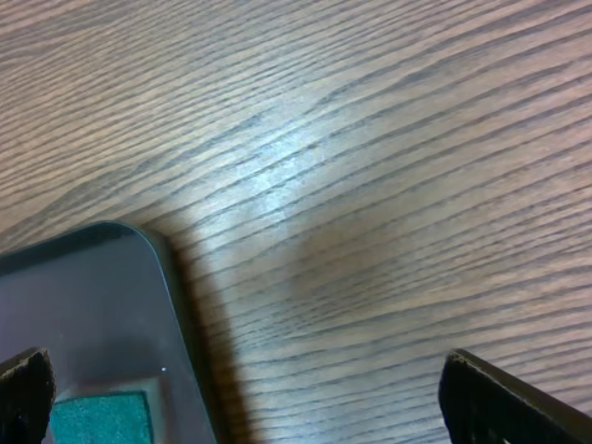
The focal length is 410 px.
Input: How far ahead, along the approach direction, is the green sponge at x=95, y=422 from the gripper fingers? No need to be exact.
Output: 7 centimeters along the approach axis.
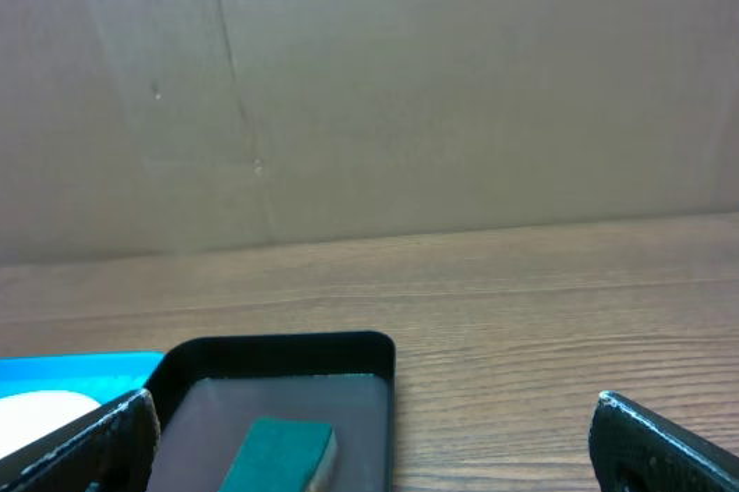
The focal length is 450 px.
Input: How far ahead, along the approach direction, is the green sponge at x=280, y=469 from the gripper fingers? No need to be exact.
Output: 12 centimeters along the approach axis.
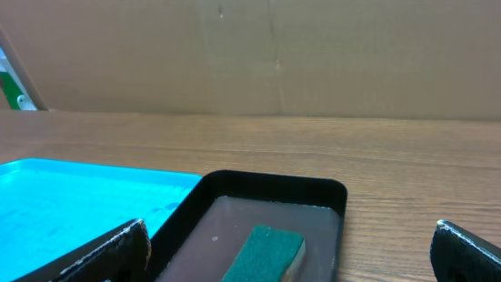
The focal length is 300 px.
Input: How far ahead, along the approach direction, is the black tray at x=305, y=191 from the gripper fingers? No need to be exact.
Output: 23 centimeters along the approach axis.
